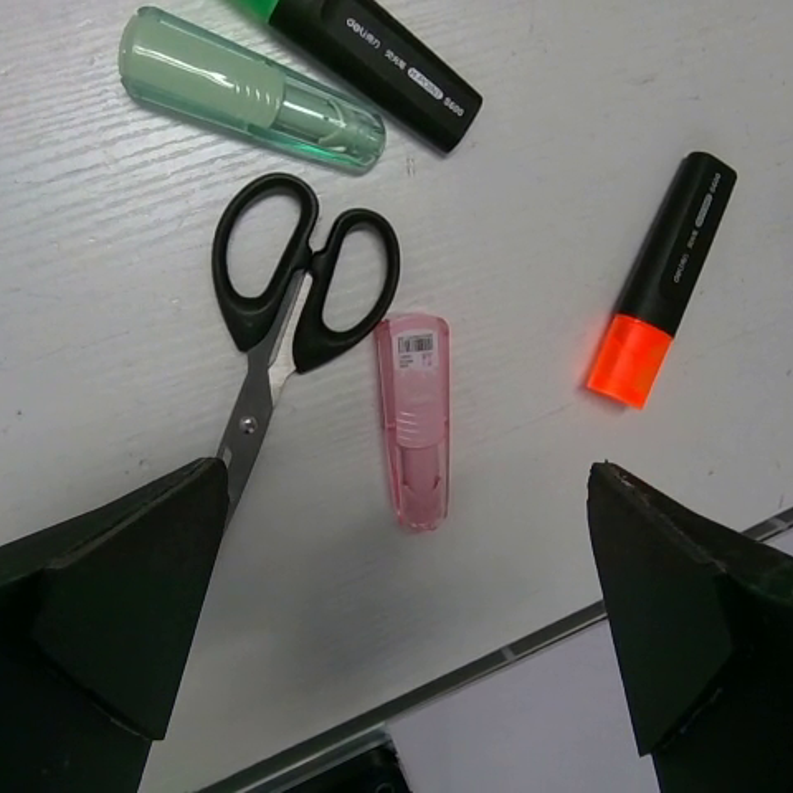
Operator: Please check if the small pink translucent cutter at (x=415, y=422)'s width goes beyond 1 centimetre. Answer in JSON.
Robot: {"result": true}
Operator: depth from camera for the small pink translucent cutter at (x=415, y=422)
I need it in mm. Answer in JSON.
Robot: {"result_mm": 241}
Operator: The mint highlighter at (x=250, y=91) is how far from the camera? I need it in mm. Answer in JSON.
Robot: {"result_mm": 205}
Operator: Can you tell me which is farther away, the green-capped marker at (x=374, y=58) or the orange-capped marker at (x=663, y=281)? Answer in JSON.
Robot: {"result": "orange-capped marker"}
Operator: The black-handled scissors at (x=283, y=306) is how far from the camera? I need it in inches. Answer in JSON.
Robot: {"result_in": 8.9}
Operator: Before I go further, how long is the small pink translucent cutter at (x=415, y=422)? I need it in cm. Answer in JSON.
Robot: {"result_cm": 8.5}
